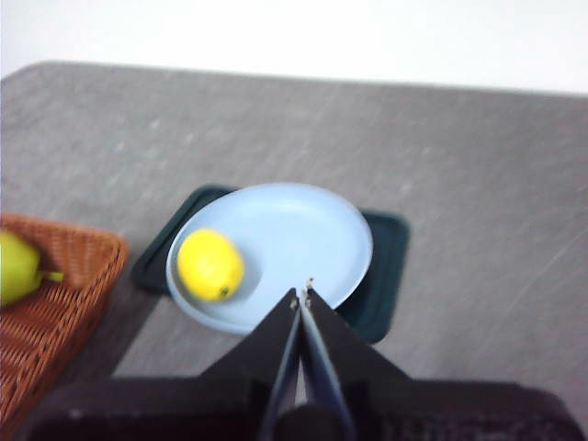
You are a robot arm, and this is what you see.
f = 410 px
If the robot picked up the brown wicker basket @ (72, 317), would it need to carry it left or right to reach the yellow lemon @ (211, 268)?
right

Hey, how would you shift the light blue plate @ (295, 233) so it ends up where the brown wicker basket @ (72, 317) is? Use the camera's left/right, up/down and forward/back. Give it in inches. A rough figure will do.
left: 7 in, down: 2 in and back: 5 in

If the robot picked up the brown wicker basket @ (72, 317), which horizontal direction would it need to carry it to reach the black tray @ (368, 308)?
right

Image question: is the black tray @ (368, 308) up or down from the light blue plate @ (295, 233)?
down

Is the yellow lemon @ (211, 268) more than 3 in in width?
nope

